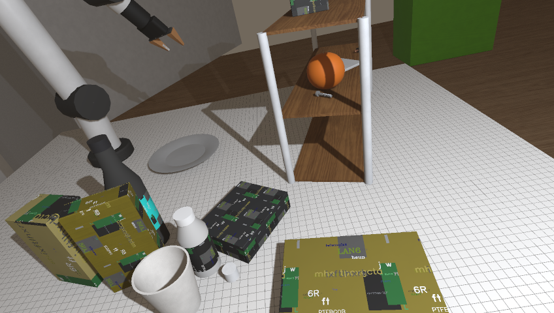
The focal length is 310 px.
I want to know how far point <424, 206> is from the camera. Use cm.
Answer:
Approx. 54.3 cm
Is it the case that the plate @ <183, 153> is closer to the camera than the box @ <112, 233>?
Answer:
No
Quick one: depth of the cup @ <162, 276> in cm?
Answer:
Approx. 46.2 cm
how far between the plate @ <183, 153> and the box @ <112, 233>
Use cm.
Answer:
Approx. 43.6 cm
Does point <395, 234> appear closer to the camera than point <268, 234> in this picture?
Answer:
Yes
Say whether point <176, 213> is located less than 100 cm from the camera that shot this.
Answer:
Yes
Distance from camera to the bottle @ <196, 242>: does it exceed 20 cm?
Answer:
Yes
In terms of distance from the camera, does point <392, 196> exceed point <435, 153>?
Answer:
No
